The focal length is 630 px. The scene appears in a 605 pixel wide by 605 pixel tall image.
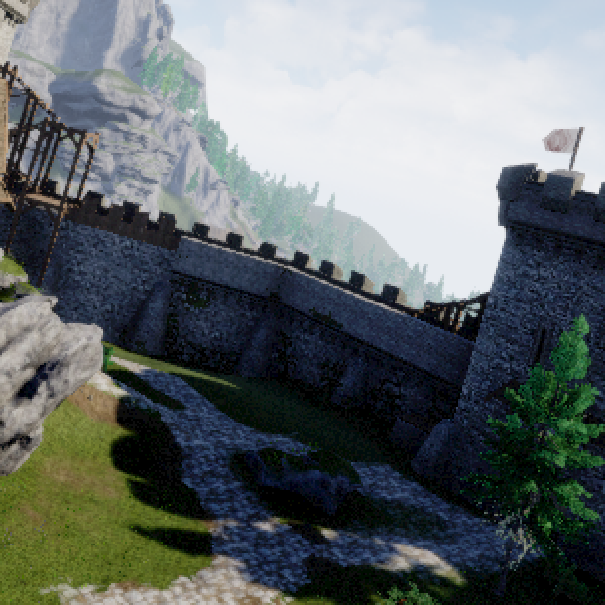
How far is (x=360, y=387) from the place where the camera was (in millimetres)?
43336

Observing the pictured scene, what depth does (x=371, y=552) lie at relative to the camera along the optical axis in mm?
26582

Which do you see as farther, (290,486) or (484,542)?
(484,542)

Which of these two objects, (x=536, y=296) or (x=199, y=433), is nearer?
(x=199, y=433)

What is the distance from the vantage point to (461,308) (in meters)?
41.7

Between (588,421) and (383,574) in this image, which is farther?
(588,421)

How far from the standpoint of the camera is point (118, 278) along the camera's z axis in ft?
157

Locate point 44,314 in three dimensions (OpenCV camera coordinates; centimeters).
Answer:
(-857, 26, 2109)

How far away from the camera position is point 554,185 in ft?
105

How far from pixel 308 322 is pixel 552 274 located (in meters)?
18.7

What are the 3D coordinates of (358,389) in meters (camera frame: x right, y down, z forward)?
(3.45, 5.15, 43.26)

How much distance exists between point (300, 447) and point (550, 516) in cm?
1276

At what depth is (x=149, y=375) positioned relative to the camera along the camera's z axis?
36.7 meters

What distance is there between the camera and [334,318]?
45.0 metres

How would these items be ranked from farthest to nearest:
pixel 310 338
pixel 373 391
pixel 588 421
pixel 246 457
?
pixel 310 338 > pixel 373 391 > pixel 588 421 > pixel 246 457

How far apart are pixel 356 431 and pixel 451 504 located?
293 inches

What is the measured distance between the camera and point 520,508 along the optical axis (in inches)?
973

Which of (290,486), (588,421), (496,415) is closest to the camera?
(290,486)

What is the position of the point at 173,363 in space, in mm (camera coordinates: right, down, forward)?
(-8854, 3778, 44438)

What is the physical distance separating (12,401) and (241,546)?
946cm

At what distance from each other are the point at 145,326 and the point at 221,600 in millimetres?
28473

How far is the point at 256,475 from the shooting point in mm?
28653

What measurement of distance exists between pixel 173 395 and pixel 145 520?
38.3 ft
